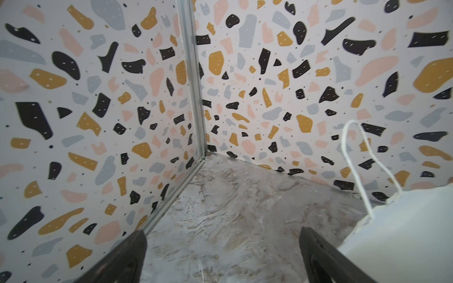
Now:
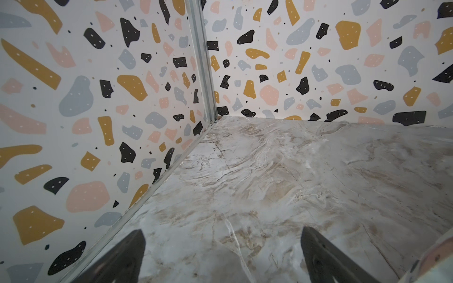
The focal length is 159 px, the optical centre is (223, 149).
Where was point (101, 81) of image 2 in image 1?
[121, 155]
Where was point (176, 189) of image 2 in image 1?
[168, 229]
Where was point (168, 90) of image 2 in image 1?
[168, 143]
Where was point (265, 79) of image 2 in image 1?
[246, 135]
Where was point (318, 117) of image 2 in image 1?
[283, 170]
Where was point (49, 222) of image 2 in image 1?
[84, 252]
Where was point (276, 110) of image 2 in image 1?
[253, 158]
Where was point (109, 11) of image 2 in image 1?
[130, 106]
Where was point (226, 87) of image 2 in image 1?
[216, 133]
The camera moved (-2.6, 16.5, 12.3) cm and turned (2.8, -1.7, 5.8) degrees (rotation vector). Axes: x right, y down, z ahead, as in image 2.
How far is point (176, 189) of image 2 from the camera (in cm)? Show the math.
Same point in image 1: (168, 229)
Lens distortion: small, but non-square pixels can throw off triangulation
Depth by eye ≈ 30.0 cm
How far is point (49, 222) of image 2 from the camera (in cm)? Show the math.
Same point in image 1: (84, 252)
Lens distortion: small, but non-square pixels can throw off triangulation
Depth by eye ≈ 23.0 cm
